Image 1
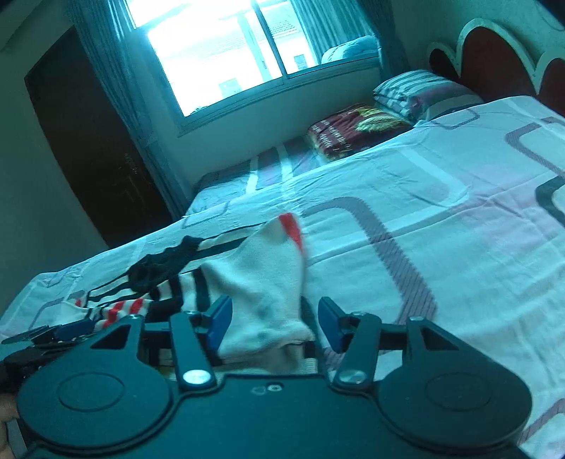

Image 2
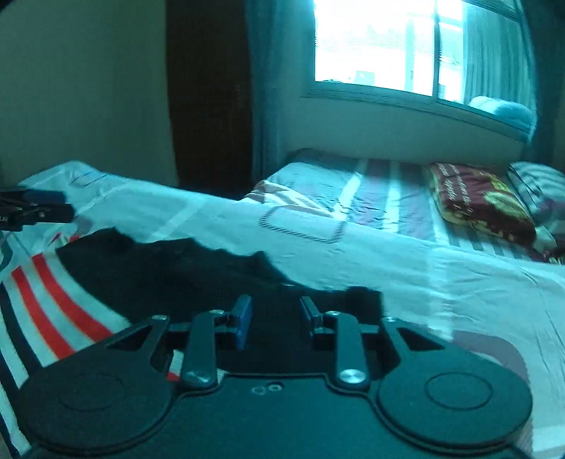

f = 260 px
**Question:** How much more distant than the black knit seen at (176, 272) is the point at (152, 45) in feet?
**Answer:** 4.4 feet

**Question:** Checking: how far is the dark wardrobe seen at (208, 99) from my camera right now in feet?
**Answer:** 5.9 feet

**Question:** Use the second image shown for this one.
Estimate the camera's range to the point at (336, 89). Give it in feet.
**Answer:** 4.9 feet

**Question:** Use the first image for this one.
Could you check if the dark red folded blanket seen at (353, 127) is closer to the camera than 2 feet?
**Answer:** no

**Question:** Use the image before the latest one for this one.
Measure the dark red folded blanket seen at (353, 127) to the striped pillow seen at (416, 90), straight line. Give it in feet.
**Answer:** 1.5 feet

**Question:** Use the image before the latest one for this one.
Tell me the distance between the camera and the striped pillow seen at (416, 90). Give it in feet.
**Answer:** 3.6 feet

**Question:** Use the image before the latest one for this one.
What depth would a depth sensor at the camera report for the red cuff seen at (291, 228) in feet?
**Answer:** 1.1 feet

